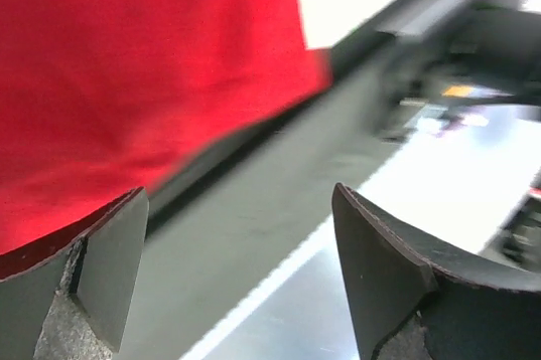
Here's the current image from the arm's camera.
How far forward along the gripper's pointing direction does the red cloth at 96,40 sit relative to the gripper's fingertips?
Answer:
41 millimeters ahead.
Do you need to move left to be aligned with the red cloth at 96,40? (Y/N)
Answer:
Y
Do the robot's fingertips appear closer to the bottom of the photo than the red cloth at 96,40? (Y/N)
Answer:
Y.
